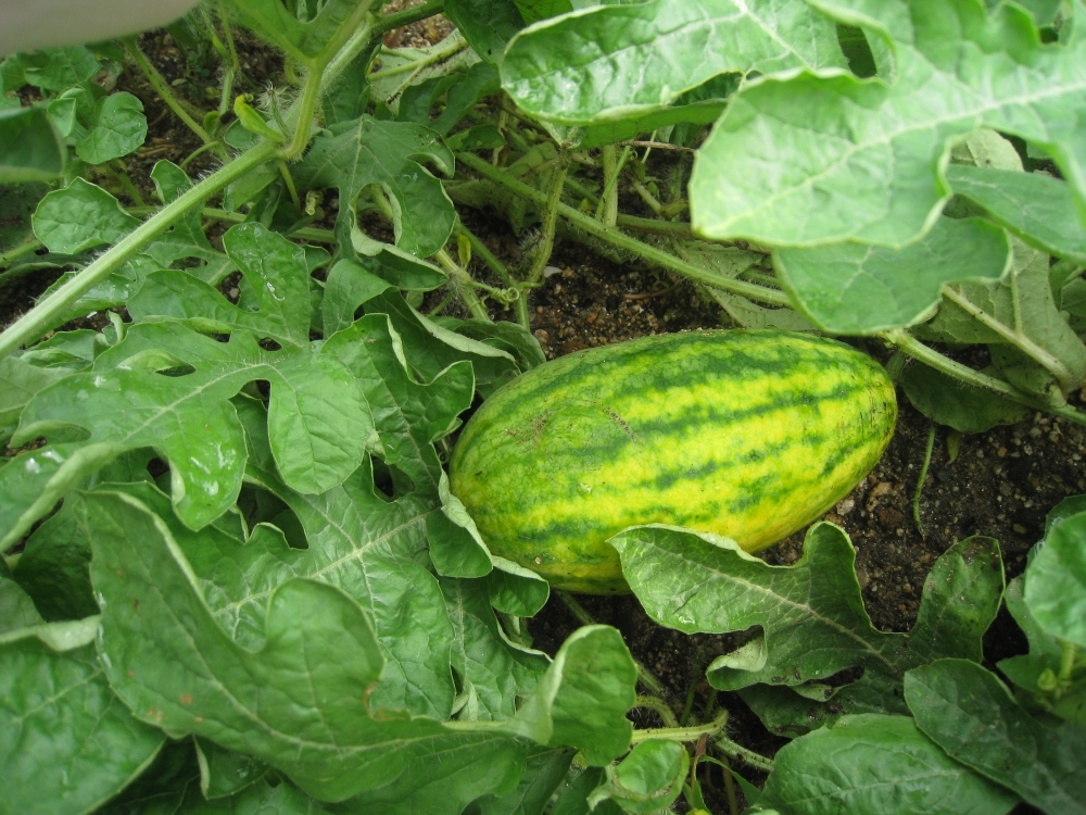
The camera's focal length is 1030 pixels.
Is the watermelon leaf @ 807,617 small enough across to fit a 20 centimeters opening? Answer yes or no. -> Yes
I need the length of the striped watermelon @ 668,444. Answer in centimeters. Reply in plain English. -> 17.8 centimeters, roughly.
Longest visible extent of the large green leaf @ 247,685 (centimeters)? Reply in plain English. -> Looks like 16.5 centimeters.
